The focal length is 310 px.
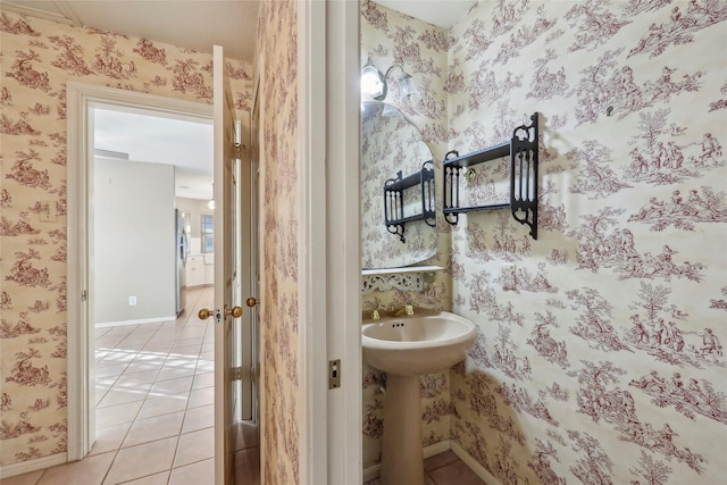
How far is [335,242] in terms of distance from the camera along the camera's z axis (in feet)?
2.00

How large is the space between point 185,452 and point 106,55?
2.36 m

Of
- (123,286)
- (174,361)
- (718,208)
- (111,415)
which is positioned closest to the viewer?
(718,208)

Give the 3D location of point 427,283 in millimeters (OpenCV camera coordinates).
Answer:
(369, 235, 1805)

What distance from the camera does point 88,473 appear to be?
1.67 metres

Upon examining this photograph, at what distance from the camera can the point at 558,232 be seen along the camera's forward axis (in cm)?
131

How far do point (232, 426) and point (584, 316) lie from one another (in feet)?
6.34

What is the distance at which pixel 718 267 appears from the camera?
88 centimetres

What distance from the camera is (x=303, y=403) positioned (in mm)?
613

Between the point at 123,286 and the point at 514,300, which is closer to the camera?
the point at 514,300

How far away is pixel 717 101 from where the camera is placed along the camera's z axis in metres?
0.88

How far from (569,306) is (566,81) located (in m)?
0.91

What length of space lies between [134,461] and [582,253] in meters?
2.50

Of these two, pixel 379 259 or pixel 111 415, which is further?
pixel 111 415

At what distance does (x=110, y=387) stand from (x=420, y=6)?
3.56m

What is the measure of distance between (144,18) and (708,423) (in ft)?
9.56

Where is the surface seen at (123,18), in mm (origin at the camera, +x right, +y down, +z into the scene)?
(-1310, -1220, 1709)

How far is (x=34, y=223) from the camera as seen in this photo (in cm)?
169

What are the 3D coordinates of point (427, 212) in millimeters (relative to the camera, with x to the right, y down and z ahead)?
(365, -168, 1785)

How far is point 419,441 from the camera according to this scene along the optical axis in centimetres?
148

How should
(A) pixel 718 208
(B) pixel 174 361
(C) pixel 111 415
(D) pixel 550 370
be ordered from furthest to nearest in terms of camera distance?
(B) pixel 174 361 > (C) pixel 111 415 > (D) pixel 550 370 > (A) pixel 718 208

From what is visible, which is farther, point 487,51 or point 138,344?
point 138,344

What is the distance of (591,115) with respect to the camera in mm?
1188
